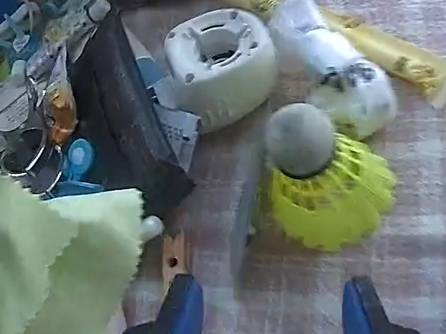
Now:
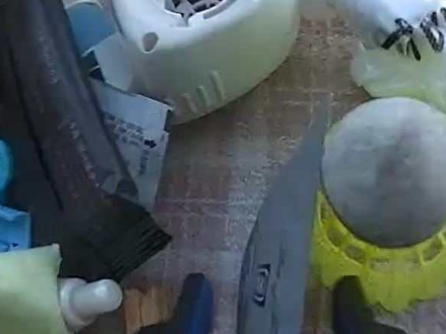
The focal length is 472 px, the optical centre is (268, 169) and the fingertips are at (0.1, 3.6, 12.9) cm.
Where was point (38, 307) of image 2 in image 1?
[111, 233]
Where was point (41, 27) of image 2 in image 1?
[121, 69]
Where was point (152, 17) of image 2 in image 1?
[190, 65]
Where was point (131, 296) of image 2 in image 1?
[166, 239]
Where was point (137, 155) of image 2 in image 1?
[178, 146]
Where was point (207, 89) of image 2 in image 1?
[221, 110]
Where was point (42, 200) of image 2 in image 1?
[115, 174]
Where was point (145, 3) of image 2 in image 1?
[186, 57]
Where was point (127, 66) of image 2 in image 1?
[174, 95]
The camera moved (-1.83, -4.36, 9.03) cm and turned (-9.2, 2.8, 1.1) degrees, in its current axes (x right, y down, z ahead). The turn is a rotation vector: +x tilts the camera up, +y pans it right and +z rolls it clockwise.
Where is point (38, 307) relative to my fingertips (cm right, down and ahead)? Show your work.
In image 1: (111, 233)
Lens distortion: too large to triangulate
Depth by eye ~ 12.0 cm
Right of the camera ~ -6.6 cm
Down from the camera ~ 4.0 cm
From the fingertips = (right, down, depth) - fingertips = (-6.6, 4.0, 12.0) - (0.1, 3.6, 12.9) = (-6.7, 0.4, -0.9) cm
Between the fingers? no
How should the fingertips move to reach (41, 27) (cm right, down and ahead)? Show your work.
In image 1: (121, 69)
Lens distortion: too large to triangulate
Depth by eye ~ 13.5 cm
Right of the camera ~ -7.4 cm
Down from the camera ~ -4.6 cm
From the fingertips = (right, down, depth) - fingertips = (-7.4, -4.6, 13.5) - (0.1, 3.6, 12.9) = (-7.5, -8.2, 0.6) cm
Between the fingers? no
